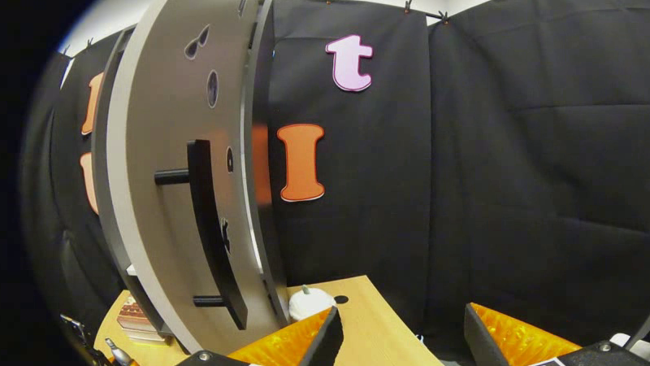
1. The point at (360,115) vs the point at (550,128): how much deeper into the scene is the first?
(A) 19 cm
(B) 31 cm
A
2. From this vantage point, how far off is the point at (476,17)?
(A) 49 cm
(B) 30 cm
B
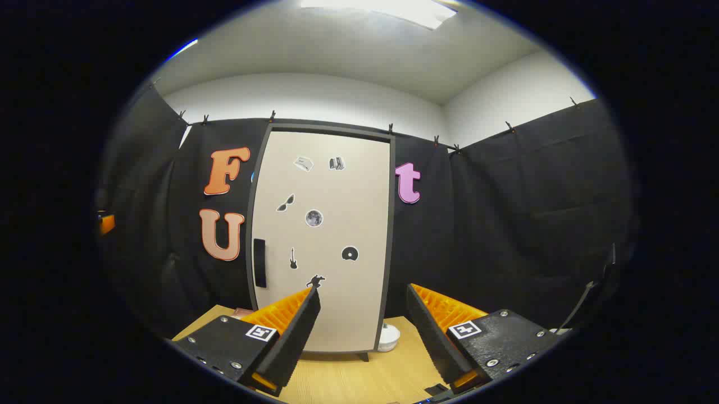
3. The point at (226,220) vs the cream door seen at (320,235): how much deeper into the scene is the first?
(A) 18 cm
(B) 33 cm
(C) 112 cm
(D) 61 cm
B
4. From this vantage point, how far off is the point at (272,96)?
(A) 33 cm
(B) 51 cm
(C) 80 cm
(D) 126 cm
D
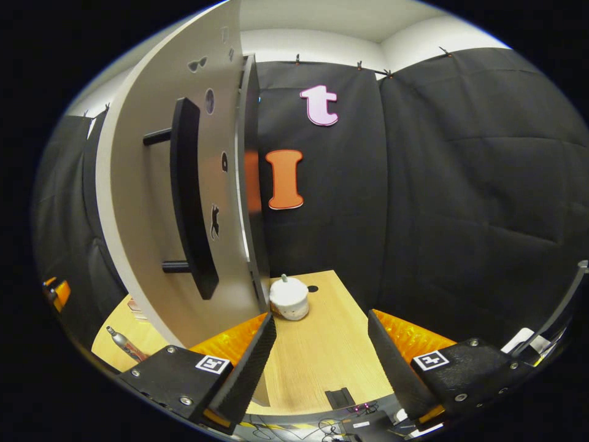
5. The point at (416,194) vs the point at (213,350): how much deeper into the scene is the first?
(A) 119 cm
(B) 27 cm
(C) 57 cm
B
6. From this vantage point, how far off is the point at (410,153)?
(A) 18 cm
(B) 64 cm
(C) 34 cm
C
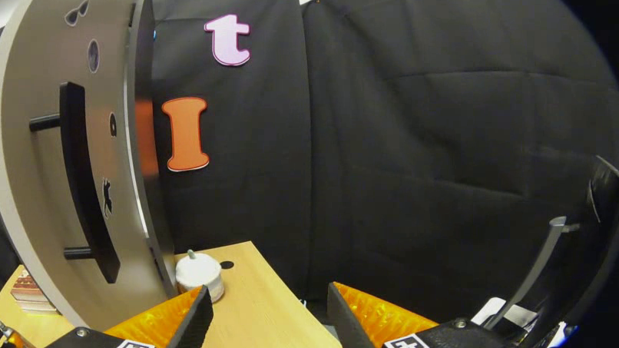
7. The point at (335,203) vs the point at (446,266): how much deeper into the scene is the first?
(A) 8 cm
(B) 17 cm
B
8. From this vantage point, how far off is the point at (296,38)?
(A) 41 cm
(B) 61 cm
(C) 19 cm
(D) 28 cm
A
